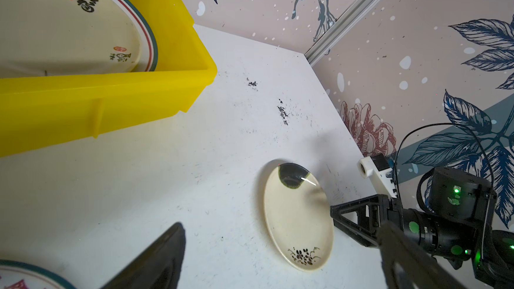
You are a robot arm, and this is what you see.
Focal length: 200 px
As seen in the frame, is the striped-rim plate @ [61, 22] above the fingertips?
Yes
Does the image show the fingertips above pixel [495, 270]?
Yes
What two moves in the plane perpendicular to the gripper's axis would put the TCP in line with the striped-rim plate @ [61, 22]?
Left by 9 in, up by 3 in
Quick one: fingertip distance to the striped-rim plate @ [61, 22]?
Around 12 in
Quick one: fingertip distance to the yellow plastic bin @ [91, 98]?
Around 6 in
